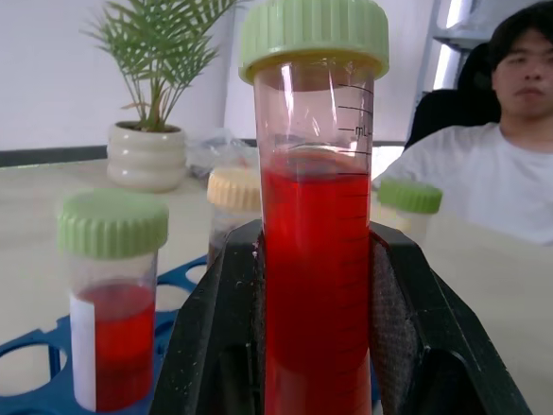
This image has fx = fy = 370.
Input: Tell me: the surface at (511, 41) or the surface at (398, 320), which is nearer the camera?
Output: Of the surface at (511, 41) and the surface at (398, 320), the lower depth value goes to the surface at (398, 320).
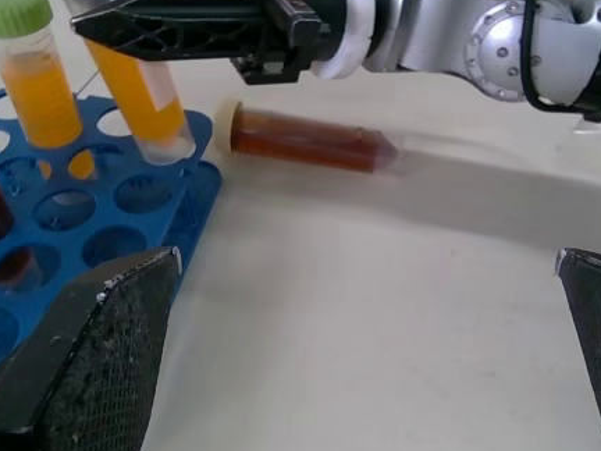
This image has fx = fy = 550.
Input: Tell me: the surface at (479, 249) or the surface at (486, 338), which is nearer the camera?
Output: Of the surface at (479, 249) and the surface at (486, 338), the lower depth value goes to the surface at (486, 338).
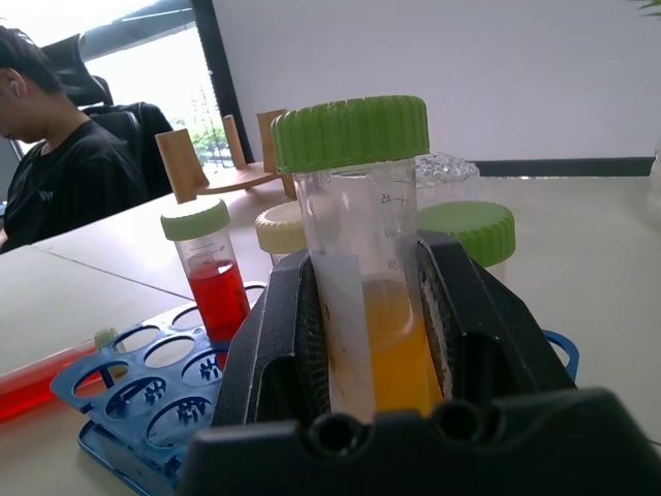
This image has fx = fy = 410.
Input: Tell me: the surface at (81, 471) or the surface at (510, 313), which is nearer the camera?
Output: Of the surface at (81, 471) and the surface at (510, 313), the lower depth value goes to the surface at (510, 313).
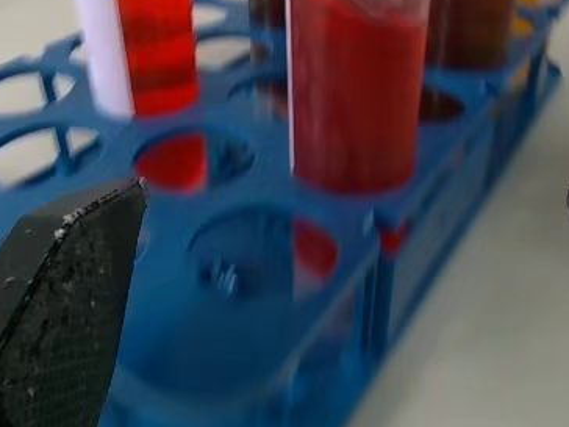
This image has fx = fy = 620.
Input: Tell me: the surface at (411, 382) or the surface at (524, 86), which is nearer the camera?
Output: Of the surface at (411, 382) and the surface at (524, 86), the lower depth value goes to the surface at (411, 382).
